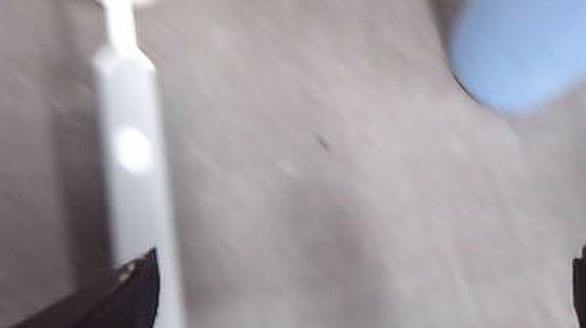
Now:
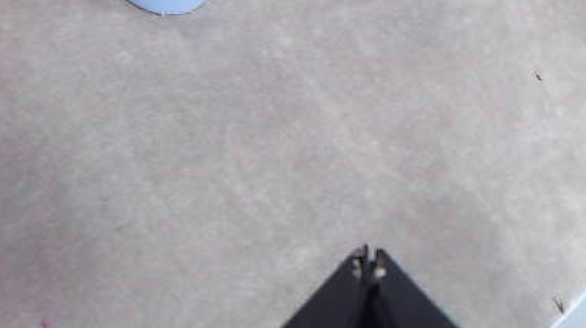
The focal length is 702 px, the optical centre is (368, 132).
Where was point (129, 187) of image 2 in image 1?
[446, 285]
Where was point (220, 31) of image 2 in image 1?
[553, 137]
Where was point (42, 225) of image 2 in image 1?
[359, 304]
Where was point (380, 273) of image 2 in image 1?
on the gripper
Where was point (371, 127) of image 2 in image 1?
out of view
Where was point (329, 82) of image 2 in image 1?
out of view
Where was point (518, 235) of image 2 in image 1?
out of view
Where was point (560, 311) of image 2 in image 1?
out of view
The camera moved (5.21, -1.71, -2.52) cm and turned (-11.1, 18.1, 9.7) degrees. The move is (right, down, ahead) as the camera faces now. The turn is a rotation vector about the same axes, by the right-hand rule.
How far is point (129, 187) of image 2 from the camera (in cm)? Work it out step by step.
Match in image 1: (446, 285)
Lens distortion: small
Corrected for the turn = (446, 285) rotated by (11.1, -18.1, -9.7) degrees = (236, 151)
Disparity in x = 236 − 129 = 107 px
Pixels from centre = 236 − 368 = -132 px
Depth = (focal length × move right − pixels from centre × move ahead) ÷ disparity = (702 × 5.21 − (-132) × (-2.52)) ÷ 107 = (3657.42 − 332.64) ÷ 107 = 3324.78 ÷ 107 = 31.1 cm
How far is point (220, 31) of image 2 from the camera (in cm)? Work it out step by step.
Match in image 1: (553, 137)
Lens distortion: small
Corrected for the turn = (553, 137) rotated by (11.1, -18.1, -9.7) degrees = (315, -11)
Disparity in x = 315 − 220 = 95 px
Pixels from centre = 315 − 368 = -53 px
Depth = (focal length × move right − pixels from centre × move ahead) ÷ disparity = (702 × 5.21 − (-53) × (-2.52)) ÷ 95 = (3657.42 − 133.56) ÷ 95 = 3523.86 ÷ 95 = 37.1 cm
